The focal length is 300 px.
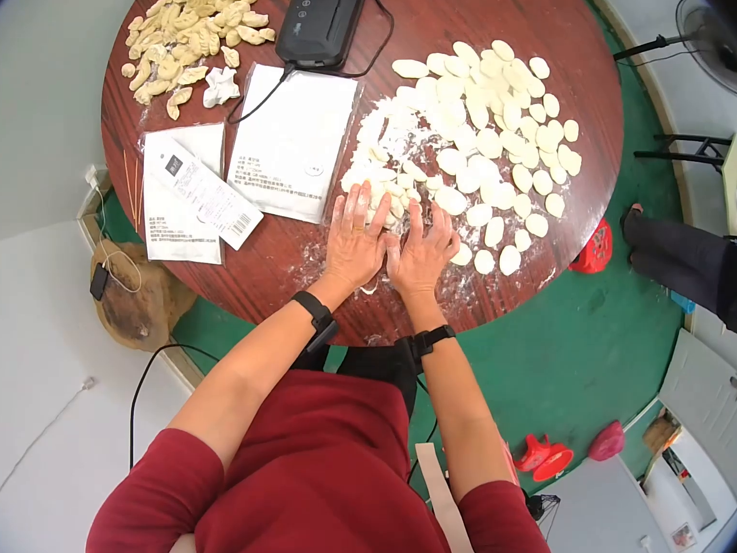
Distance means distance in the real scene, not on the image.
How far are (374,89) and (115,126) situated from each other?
1.802ft

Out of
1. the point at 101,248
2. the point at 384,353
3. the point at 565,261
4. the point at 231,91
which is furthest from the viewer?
the point at 101,248

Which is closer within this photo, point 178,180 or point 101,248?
point 178,180

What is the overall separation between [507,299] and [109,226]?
1806mm

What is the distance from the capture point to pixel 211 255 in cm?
48.3

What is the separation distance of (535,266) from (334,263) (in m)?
0.40

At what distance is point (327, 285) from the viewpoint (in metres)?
0.46

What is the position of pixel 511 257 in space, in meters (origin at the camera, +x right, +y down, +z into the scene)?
(0.278, -0.039, 0.528)

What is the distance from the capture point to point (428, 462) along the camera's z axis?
1.023 ft

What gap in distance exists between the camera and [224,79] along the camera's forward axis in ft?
1.22

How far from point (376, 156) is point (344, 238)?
0.479ft

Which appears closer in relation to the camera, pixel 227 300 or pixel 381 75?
pixel 381 75

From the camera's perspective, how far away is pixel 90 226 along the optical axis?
3.255 feet

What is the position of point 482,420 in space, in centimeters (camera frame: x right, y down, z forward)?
(14.7, 18.2, 32.6)

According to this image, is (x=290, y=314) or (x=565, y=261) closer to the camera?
(x=290, y=314)

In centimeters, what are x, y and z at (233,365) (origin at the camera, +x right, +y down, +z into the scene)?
(-15.8, 10.4, 31.2)

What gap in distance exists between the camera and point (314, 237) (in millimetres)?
503

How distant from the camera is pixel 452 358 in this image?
409mm

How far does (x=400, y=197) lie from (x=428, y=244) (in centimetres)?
9.0

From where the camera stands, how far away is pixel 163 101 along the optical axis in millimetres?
396

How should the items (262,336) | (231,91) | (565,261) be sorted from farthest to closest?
(565,261)
(231,91)
(262,336)

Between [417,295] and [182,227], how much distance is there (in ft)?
1.42

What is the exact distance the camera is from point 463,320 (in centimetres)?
57.2
